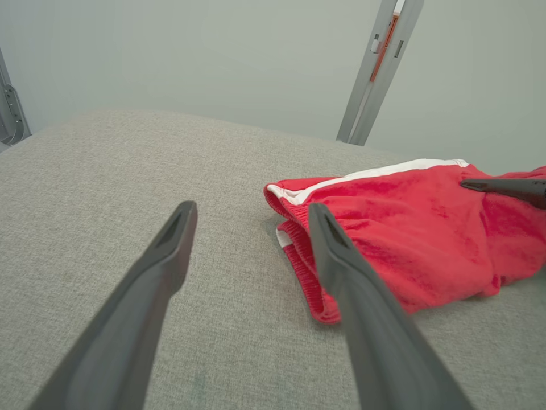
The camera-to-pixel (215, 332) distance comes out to 7.3 inches.
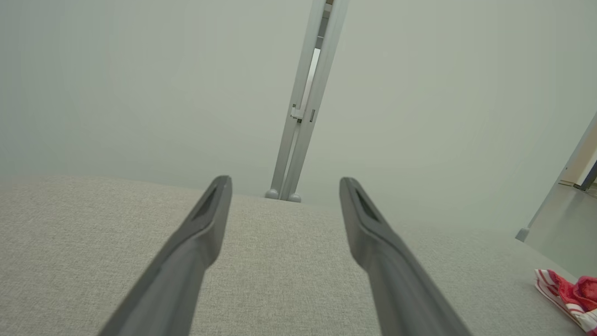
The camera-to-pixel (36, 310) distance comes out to 7.9 inches.
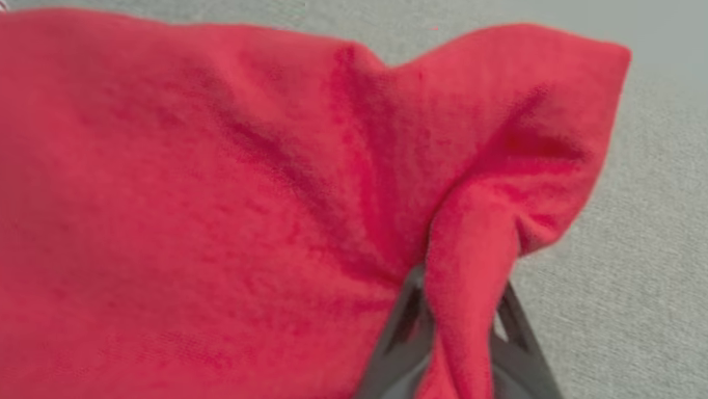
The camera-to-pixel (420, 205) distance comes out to 4.0 inches.
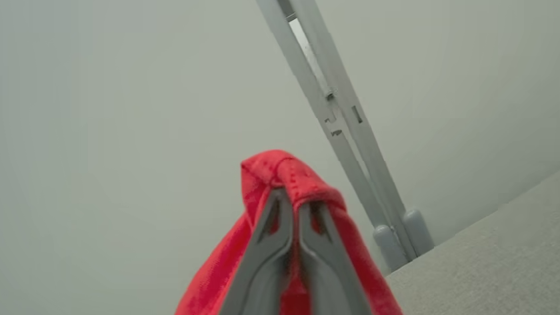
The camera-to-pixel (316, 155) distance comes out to 24.5 inches.
